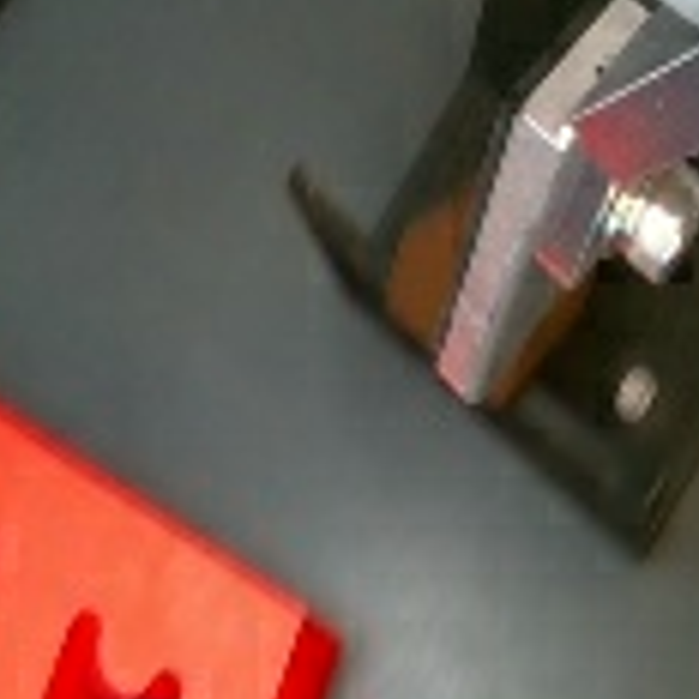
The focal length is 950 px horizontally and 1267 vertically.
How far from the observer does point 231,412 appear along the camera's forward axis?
0.353m

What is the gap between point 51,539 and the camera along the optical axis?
0.992 ft

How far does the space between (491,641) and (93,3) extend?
267 millimetres

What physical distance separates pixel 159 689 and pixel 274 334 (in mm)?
110

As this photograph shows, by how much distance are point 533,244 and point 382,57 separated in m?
0.273

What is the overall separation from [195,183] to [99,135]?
2.05 inches

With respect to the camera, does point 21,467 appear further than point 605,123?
Yes

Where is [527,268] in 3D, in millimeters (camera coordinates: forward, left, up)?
(116, -20, 7)

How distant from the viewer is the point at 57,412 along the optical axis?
370 millimetres

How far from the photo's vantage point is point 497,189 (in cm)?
11.1

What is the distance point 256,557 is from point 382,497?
48 mm

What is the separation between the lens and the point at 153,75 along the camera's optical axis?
397mm

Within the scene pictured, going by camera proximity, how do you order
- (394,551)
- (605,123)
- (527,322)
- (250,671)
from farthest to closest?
(394,551) → (250,671) → (527,322) → (605,123)

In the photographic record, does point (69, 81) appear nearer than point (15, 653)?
No

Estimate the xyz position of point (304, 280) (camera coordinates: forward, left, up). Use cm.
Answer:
(35.9, 1.8, 2.0)

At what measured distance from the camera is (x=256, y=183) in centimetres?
37.4

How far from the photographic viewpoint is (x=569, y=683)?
12.08 inches

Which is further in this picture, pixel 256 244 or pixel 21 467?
pixel 256 244

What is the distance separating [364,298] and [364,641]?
8.6 cm

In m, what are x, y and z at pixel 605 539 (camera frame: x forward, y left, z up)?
(0.314, -0.078, -0.044)

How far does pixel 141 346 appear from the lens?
0.368 meters

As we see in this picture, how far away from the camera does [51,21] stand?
1.374 ft

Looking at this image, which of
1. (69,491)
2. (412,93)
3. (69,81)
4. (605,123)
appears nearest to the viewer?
(605,123)
